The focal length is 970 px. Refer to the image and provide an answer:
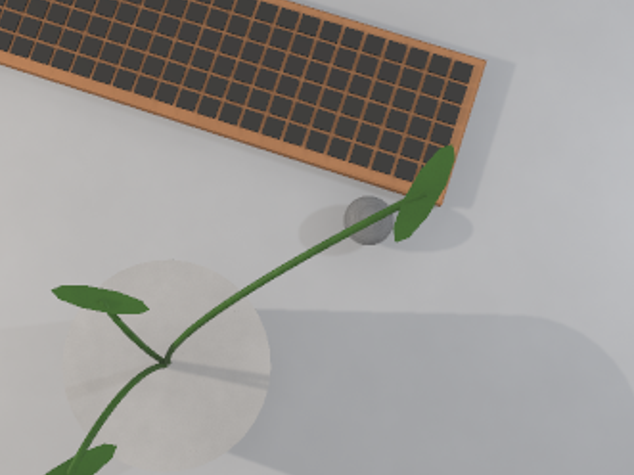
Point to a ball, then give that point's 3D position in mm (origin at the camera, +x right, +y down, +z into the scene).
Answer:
(364, 209), at (37, -23, 778)

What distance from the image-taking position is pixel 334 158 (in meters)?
0.809

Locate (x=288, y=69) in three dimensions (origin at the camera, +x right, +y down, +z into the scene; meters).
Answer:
(-0.025, -0.142, 0.816)

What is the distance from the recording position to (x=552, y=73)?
0.846 meters

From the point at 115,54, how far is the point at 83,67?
30mm

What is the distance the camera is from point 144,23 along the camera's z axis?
32.12 inches

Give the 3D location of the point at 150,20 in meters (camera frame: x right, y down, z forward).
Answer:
(-0.143, -0.187, 0.817)

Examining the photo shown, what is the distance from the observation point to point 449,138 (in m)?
0.814

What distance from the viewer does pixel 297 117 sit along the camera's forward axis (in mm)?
810

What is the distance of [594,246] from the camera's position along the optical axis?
824mm

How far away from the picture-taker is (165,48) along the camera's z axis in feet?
2.668

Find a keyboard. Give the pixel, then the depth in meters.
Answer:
(221, 58), 0.815 meters

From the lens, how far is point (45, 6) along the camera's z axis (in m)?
0.814
